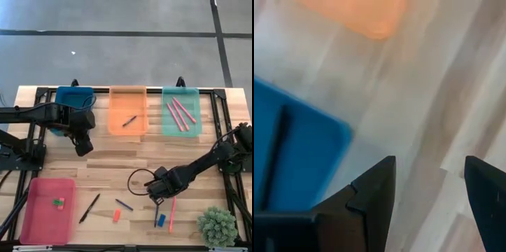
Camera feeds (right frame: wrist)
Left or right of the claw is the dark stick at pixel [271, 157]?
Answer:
Left.
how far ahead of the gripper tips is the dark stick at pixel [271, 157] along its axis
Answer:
0.137 metres.
